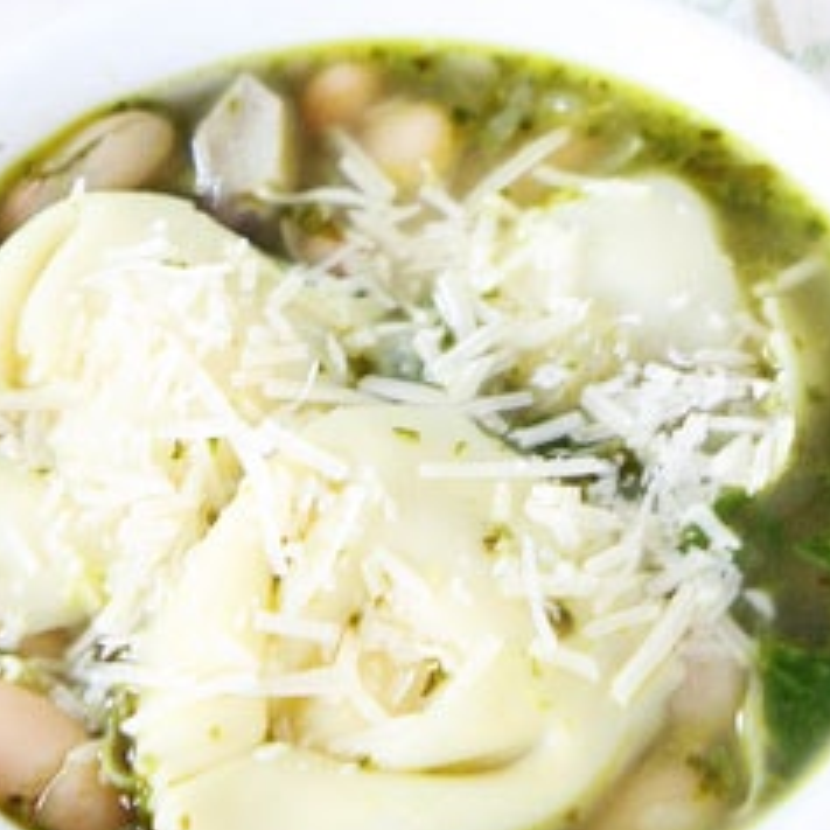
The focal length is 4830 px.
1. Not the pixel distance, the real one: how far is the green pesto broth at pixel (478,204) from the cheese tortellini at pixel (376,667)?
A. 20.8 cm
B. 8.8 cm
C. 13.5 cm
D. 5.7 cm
D
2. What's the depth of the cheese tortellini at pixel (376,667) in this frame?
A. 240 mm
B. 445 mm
B
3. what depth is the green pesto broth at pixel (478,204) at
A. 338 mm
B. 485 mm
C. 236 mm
B
